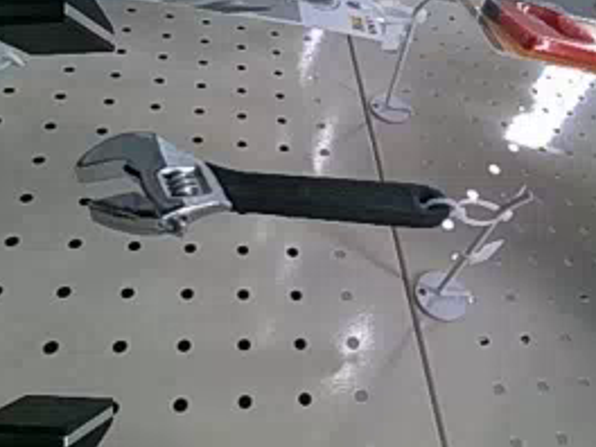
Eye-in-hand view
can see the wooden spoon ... NO
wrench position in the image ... (253, 188)
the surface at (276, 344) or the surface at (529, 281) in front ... The surface at (276, 344)
